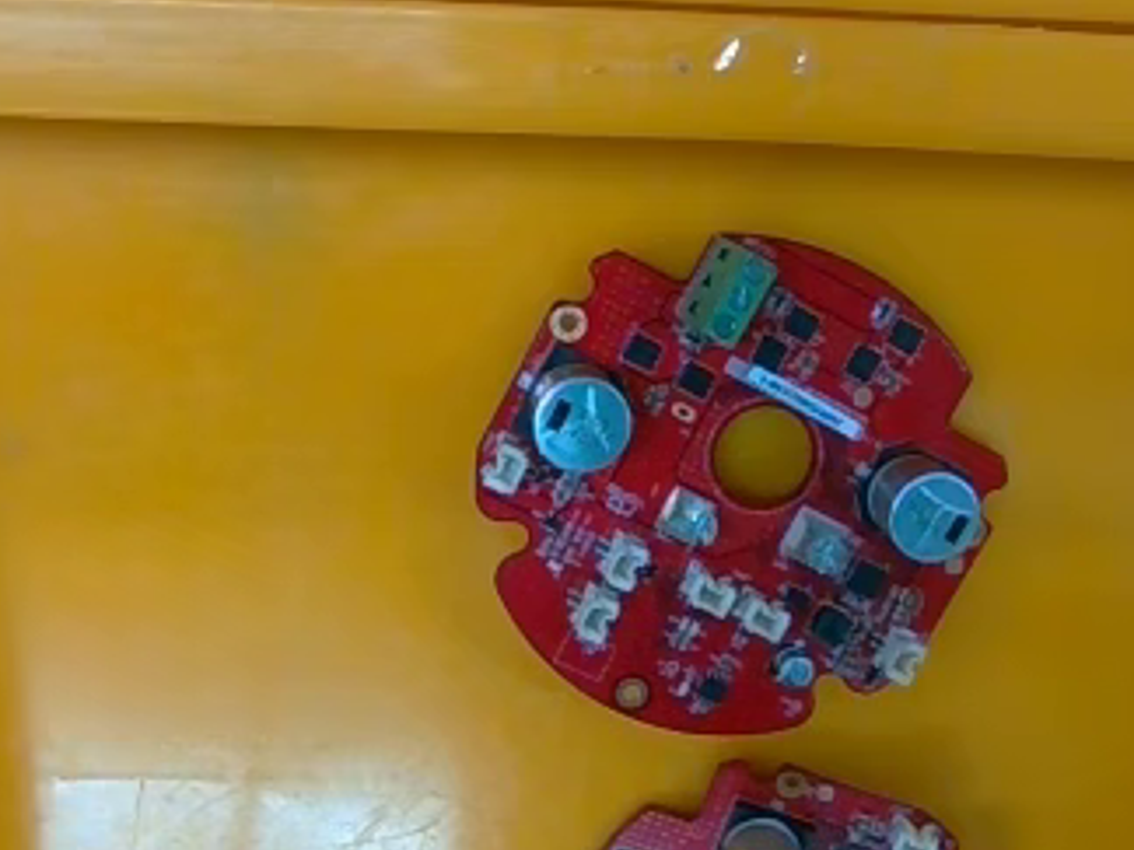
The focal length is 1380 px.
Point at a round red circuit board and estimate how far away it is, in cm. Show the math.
Position in the image: (645, 575)
Edge pixels: (619, 709), (852, 262)
Size in pixels = sqrt((852 - 619)^2 + (709 - 262)^2) = 504 px
Actual size ≈ 9.1 cm
Distance = focal length * actual size / size in pixels = 1380 * 9.1 / 504 = 24.9 cm
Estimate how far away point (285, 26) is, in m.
0.160
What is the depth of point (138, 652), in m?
0.262
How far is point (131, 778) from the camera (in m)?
0.273
